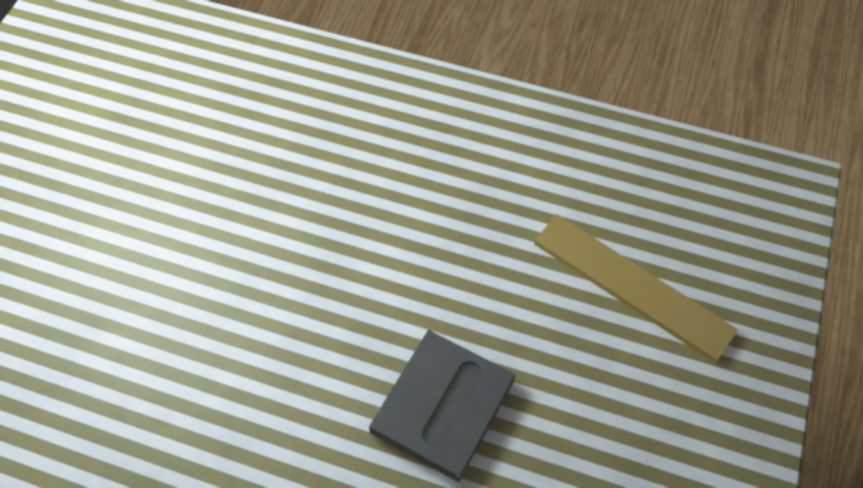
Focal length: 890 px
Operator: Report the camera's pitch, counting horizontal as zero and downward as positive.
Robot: around 61 deg
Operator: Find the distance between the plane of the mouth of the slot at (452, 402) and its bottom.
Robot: around 3 millimetres
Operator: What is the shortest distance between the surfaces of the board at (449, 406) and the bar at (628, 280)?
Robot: around 99 millimetres
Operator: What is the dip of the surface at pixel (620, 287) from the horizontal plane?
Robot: around 1 deg
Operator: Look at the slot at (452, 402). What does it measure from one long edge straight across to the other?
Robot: around 17 millimetres
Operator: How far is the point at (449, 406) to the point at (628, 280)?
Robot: around 166 millimetres
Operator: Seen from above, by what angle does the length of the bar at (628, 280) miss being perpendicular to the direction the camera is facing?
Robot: around 38 deg
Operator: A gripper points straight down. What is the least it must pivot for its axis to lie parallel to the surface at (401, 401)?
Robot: around 90 deg
